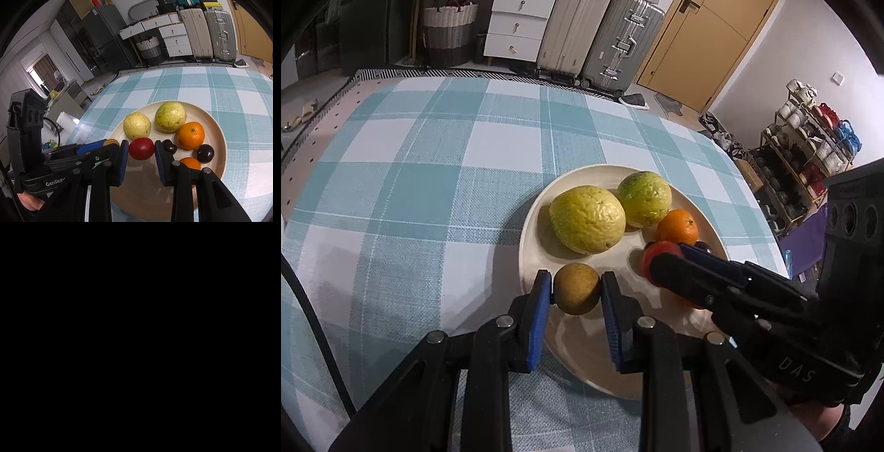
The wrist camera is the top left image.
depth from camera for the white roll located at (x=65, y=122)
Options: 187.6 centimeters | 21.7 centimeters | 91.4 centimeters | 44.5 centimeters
44.5 centimeters
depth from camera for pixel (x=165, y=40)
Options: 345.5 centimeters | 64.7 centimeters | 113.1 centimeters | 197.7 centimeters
113.1 centimeters
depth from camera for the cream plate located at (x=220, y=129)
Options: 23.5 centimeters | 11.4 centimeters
11.4 centimeters
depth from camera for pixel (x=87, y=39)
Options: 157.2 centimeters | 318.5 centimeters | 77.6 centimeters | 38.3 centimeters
157.2 centimeters
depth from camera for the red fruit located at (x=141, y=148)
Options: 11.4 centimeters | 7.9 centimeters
11.4 centimeters
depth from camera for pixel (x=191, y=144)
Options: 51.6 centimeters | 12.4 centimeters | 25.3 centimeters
12.4 centimeters
